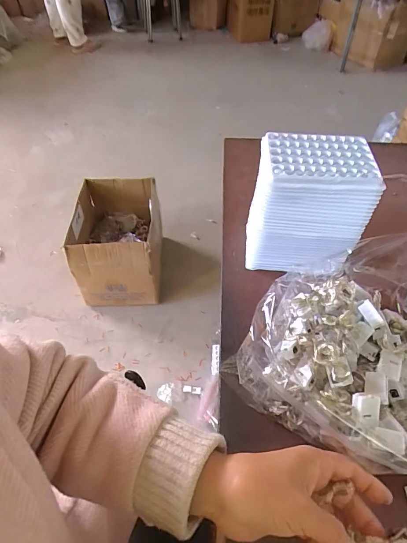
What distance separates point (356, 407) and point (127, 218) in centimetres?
120.5

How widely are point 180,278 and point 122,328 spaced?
1.075 feet

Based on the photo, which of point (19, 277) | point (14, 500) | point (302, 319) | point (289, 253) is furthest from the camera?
point (19, 277)

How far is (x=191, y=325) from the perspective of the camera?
125.0 cm

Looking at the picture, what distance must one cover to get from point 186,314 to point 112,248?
373mm

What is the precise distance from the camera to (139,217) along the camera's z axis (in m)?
1.442

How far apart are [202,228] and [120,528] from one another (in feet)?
4.243

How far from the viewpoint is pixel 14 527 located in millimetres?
200

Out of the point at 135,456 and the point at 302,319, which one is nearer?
the point at 135,456

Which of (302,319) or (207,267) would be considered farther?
(207,267)

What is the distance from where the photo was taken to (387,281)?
389mm

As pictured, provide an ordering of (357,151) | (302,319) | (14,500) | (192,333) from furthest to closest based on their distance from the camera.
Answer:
(192,333) → (357,151) → (302,319) → (14,500)

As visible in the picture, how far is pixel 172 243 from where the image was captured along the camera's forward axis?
5.080ft

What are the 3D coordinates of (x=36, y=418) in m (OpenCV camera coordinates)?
(-0.141, 0.125, 0.297)

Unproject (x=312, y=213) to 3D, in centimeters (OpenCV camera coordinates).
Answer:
(13.1, -7.0, 42.0)

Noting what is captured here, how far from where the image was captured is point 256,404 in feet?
1.255

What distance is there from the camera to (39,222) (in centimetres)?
160.8

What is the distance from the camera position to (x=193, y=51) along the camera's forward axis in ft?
8.280

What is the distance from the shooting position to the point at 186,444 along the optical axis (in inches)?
11.01

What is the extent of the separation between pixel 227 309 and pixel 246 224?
0.156m

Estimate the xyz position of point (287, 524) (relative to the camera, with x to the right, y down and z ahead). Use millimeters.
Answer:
(58, 174, 241)

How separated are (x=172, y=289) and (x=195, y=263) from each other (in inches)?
6.09
